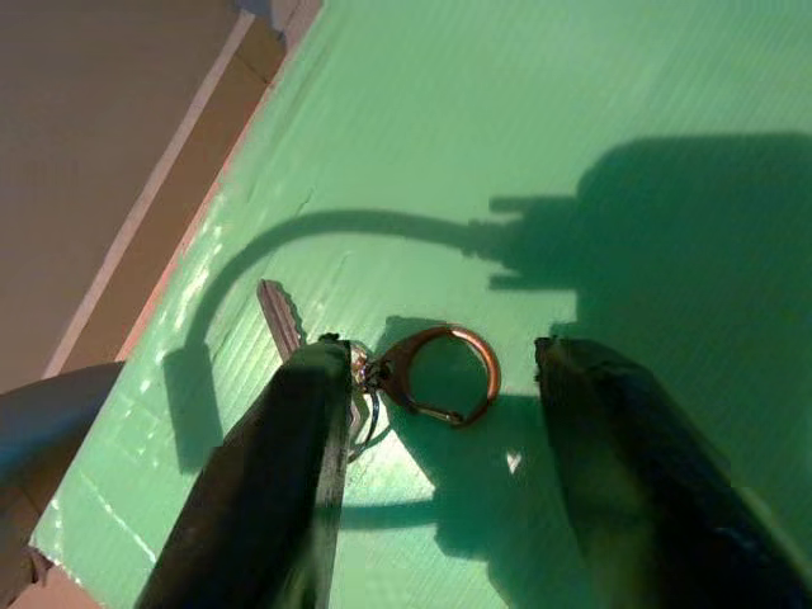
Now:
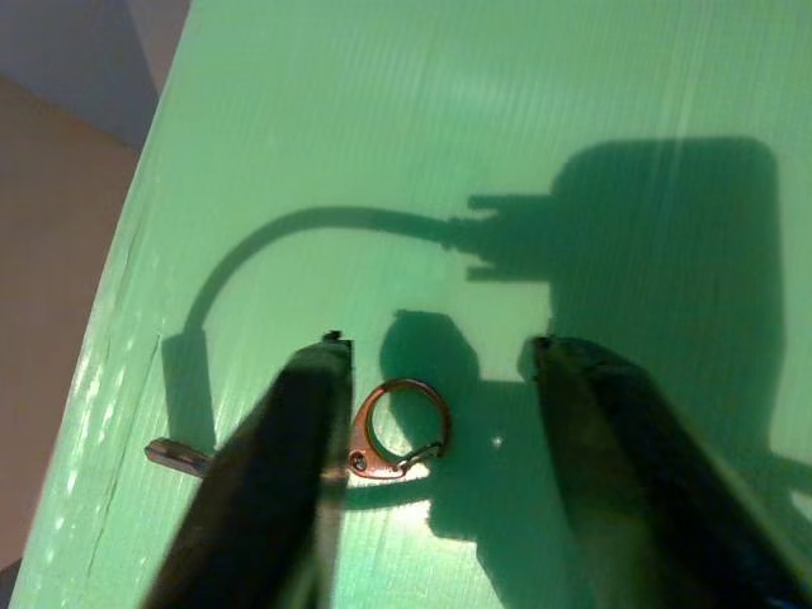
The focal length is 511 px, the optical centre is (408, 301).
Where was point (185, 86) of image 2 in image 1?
out of view
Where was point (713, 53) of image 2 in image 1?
out of view
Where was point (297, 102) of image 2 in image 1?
out of view
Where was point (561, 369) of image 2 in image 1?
on the gripper
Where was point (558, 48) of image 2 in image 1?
out of view
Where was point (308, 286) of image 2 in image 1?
[513, 179]
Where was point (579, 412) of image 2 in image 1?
on the gripper
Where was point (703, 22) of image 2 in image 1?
out of view
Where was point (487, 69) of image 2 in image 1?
out of view
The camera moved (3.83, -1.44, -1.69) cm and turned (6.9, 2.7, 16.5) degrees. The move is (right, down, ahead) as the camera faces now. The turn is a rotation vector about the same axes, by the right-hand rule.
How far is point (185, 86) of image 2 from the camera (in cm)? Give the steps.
Same point in image 1: out of view, so can't triangulate
Depth ≈ 15.4 cm
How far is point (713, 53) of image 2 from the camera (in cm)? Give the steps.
Same point in image 1: out of view, so can't triangulate
Depth ≈ 12.2 cm
